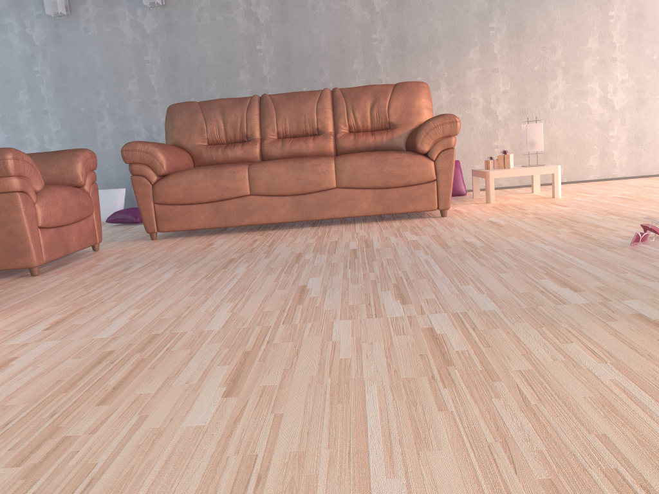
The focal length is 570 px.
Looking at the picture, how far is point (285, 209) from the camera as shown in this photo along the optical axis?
3.70 metres

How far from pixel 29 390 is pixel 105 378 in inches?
6.4

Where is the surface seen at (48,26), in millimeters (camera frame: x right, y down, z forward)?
(-2587, -2030, 5255)

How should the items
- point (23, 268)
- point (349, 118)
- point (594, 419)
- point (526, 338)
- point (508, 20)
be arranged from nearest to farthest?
1. point (594, 419)
2. point (526, 338)
3. point (23, 268)
4. point (349, 118)
5. point (508, 20)

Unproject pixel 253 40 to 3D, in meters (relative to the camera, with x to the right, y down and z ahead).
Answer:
(-0.70, -1.89, 5.21)

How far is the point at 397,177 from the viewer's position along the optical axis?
3.62m

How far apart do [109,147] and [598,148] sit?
4566 mm

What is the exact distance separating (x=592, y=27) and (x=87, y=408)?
5352 millimetres

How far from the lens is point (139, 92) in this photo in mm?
5326

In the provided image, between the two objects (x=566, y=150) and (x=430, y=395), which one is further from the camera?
(x=566, y=150)

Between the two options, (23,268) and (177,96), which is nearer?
(23,268)

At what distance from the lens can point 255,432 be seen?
39.6 inches

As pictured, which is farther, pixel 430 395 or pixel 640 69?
pixel 640 69

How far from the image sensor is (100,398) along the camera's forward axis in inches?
47.9

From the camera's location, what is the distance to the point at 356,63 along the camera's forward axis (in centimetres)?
521

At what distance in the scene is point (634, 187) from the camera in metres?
4.50

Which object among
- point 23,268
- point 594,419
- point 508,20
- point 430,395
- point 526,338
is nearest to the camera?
point 594,419

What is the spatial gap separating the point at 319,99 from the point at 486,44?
1.83 m

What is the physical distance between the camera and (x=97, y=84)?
533 cm

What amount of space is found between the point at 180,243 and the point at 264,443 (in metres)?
2.71

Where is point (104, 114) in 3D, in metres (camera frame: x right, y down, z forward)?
(-2.12, -1.24, 5.37)

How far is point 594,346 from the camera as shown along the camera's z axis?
4.17 ft

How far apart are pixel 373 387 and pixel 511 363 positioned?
1.01 feet
